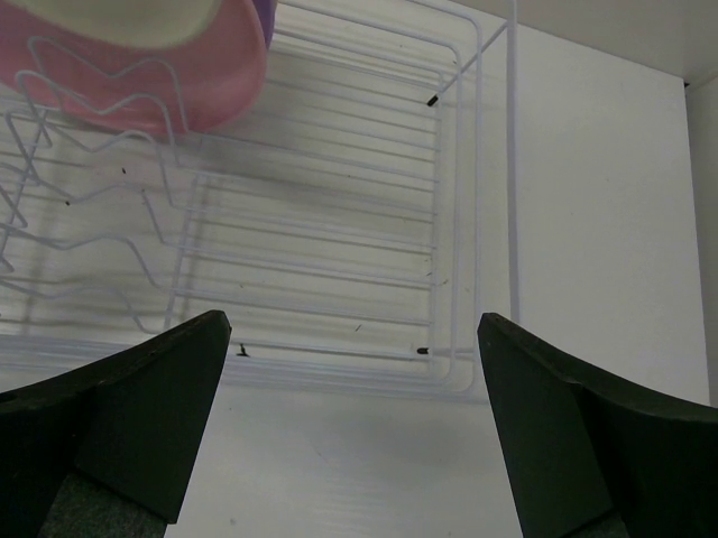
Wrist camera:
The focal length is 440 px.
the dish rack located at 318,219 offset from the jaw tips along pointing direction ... 7.2 inches.
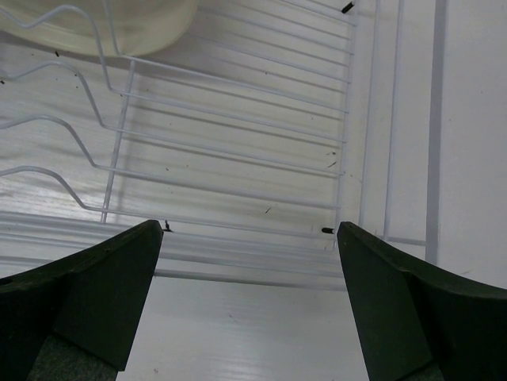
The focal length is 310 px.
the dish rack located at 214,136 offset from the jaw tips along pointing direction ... 5.2 inches.
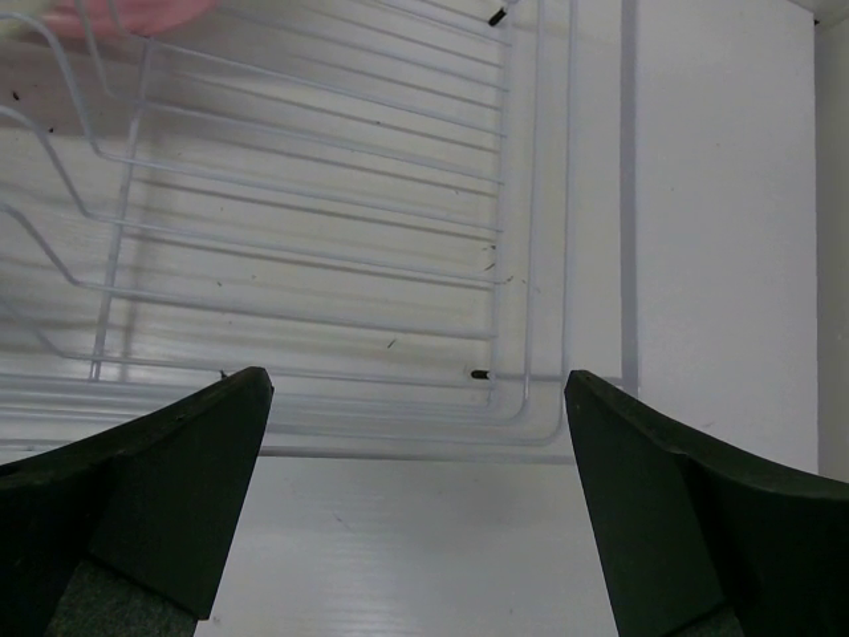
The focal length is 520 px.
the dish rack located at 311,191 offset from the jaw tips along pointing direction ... 6.1 inches.
